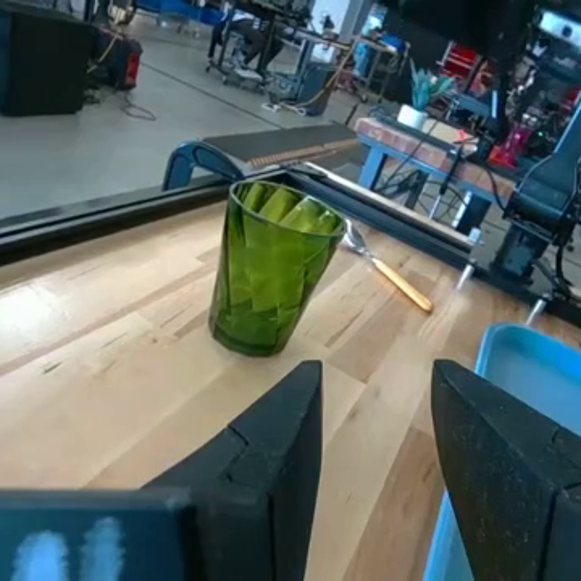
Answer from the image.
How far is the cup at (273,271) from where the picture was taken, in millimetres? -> 368 millimetres
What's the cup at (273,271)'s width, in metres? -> 0.073 metres
